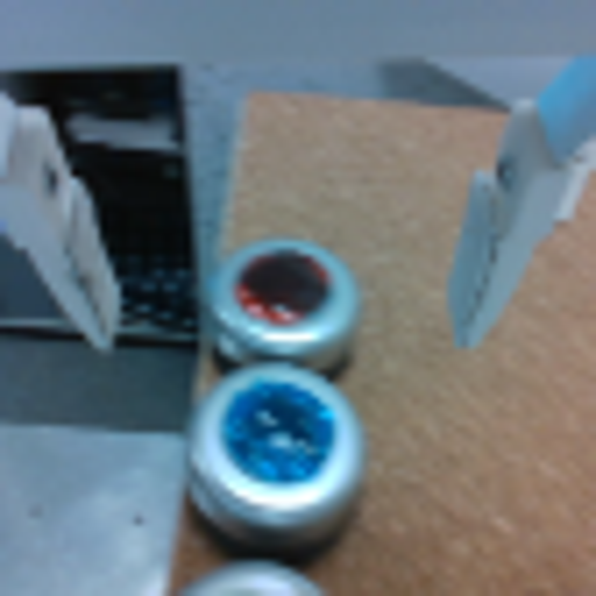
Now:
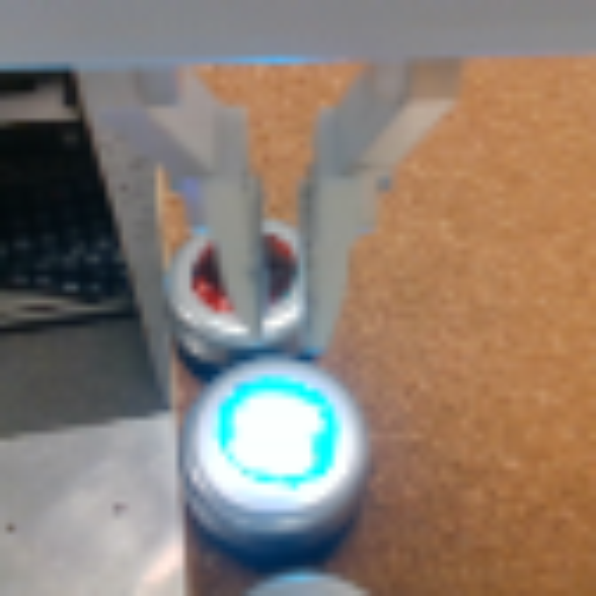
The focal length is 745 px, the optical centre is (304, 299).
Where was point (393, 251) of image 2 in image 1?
[432, 305]
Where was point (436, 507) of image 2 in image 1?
[418, 546]
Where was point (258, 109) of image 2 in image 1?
[337, 156]
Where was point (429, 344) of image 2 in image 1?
[446, 395]
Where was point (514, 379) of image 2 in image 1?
[522, 445]
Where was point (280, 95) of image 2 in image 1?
[359, 148]
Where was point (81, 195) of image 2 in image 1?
[172, 226]
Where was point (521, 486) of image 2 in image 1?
[506, 546]
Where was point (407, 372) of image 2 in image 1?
[420, 416]
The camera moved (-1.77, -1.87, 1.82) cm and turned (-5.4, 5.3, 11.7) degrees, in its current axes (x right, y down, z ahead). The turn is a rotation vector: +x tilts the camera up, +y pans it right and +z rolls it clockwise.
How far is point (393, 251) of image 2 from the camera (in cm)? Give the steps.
Same point in image 1: (432, 305)
Lens distortion: small
Corrected for the turn = (432, 305) rotated by (5.4, -5.3, -11.7) degrees = (354, 216)
Parallax in x = 354 - 393 = -39 px
Pixels from centre = 354 - 304 = 50 px
Depth = (focal length * move right - pixels from centre * move ahead) / parallax = (745 * (-1.77) - 50 * 1.82) / (-39) = (-1318.65 - 91) / (-39) = -1409.65 / (-39) = 36.1 cm
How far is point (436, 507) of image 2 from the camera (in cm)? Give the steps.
Same point in image 1: (418, 546)
Lens distortion: small
Corrected for the turn = (418, 546) rotated by (5.4, -5.3, -11.7) degrees = (386, 448)
Parallax in y = 448 - 507 = -59 px
Pixels from centre = 448 - 299 = 149 px
Depth = (focal length * move down - pixels from centre * move ahead) / parallax = (745 * (-1.87) - 149 * 1.82) / (-59) = (-1393.15 - 271.18) / (-59) = -1664.33 / (-59) = 28.2 cm
